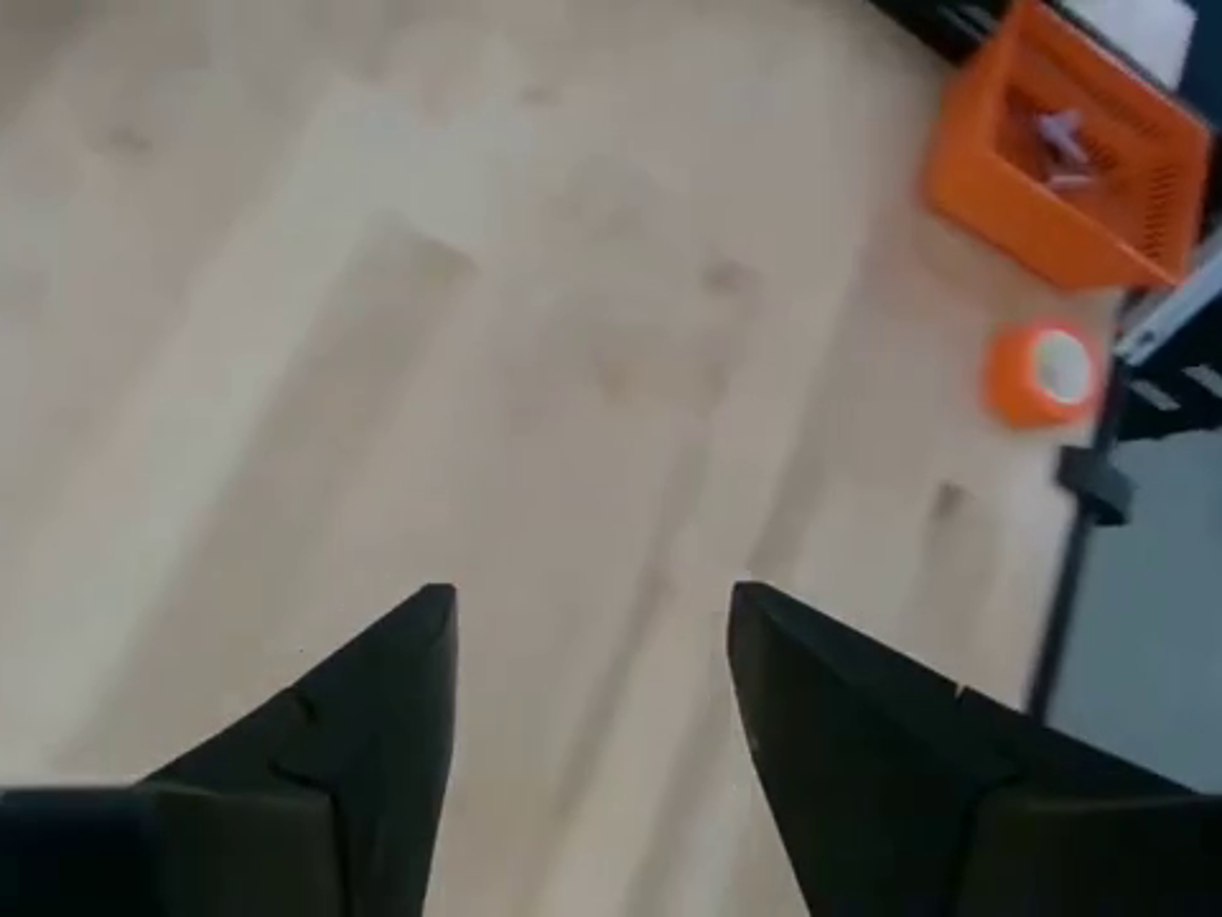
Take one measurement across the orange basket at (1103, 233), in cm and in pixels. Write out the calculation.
True span ≈ 16.3 cm
Opposite edges: (953, 83), (1196, 238)
Span in the image = √((1196 - 953)² + (238 - 83)²) = 288 px
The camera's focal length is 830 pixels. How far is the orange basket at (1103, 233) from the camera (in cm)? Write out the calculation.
Depth = focal length × true span / span in the image = 830 × 16.3 / 288 = 47.0 cm
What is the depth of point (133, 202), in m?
0.338
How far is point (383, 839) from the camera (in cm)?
7.0
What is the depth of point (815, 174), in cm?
45.8
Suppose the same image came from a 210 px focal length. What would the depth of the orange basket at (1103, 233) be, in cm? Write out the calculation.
Depth = focal length × true span / span in the image = 210 × 16.3 / 288 = 11.9 cm
